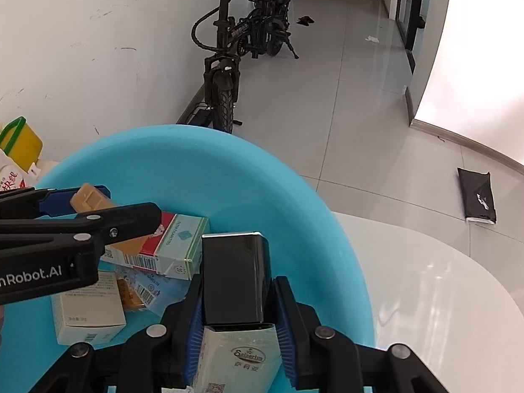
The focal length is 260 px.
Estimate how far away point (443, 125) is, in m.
0.995
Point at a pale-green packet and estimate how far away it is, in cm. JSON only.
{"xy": [234, 368], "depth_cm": 15.6}
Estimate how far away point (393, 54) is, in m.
1.438
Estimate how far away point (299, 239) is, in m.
0.134
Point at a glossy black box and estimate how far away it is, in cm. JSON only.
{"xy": [236, 279], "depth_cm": 10.4}
